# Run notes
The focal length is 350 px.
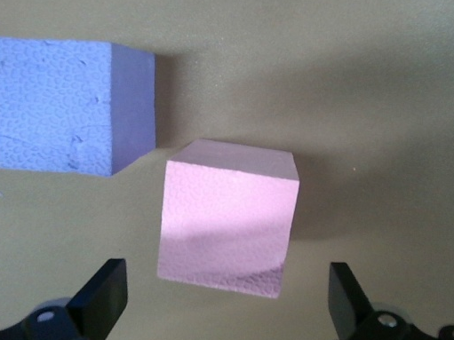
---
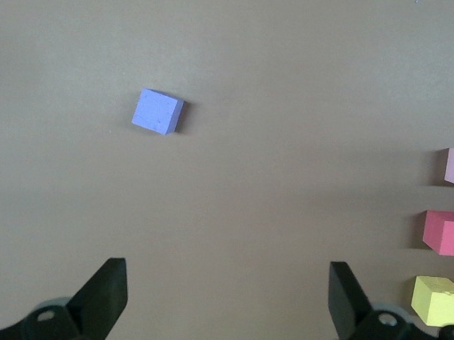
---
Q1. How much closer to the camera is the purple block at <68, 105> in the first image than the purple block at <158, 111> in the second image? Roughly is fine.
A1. 400mm.

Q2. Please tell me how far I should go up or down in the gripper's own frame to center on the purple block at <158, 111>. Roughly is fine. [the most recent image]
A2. Up 89mm.

